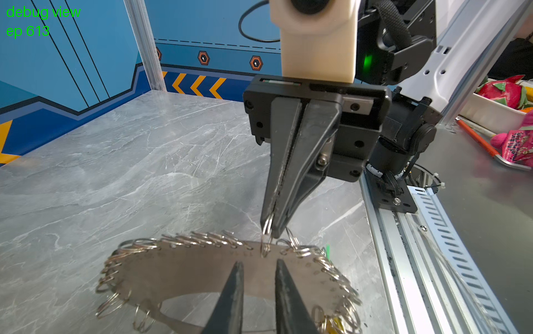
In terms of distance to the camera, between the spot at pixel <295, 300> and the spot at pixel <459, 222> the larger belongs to the spot at pixel <459, 222>.
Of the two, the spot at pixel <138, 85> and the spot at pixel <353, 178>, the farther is the spot at pixel <138, 85>.
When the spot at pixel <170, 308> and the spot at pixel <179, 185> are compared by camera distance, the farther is the spot at pixel <179, 185>.
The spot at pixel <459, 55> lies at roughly 0.252 m from the camera.
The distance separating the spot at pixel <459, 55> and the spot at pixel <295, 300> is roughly 0.364 m.
